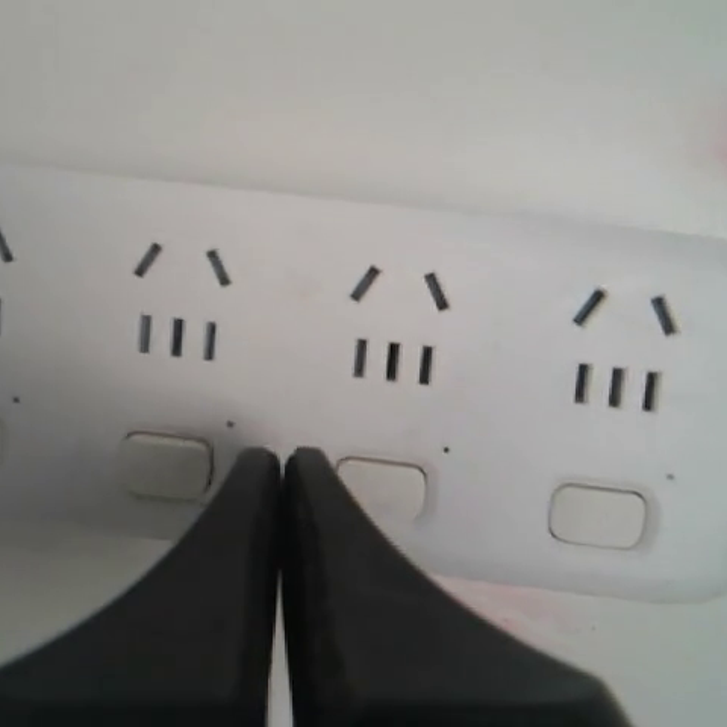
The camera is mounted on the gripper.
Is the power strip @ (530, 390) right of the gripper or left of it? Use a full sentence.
The side of the gripper that the power strip @ (530, 390) is on is the right.

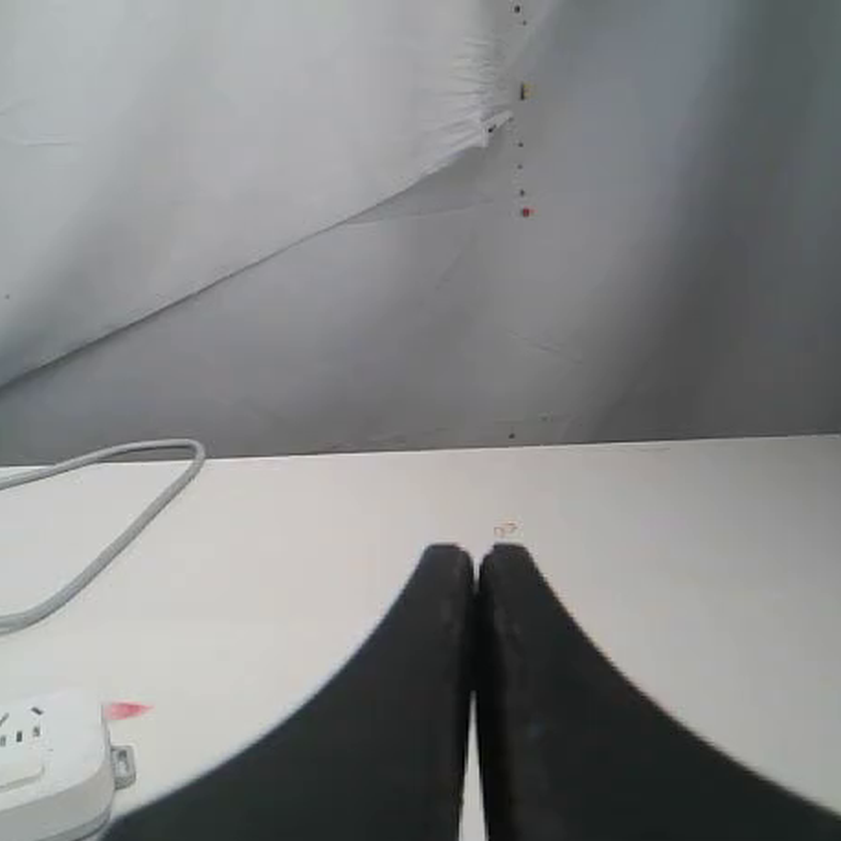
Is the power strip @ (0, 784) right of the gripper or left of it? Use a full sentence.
The side of the gripper that the power strip @ (0, 784) is on is the left.

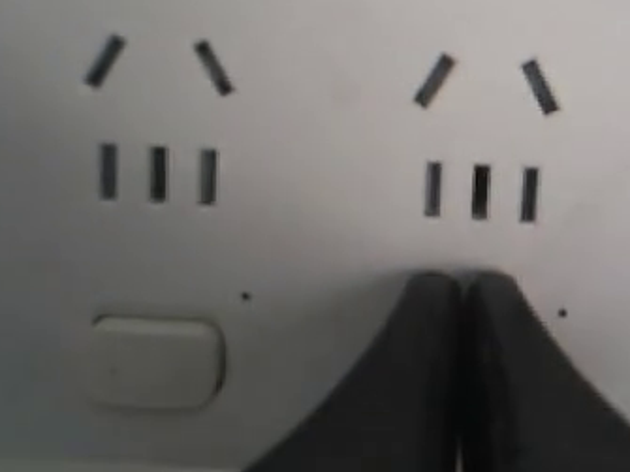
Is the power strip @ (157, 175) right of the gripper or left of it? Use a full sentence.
The side of the gripper that the power strip @ (157, 175) is on is the left.

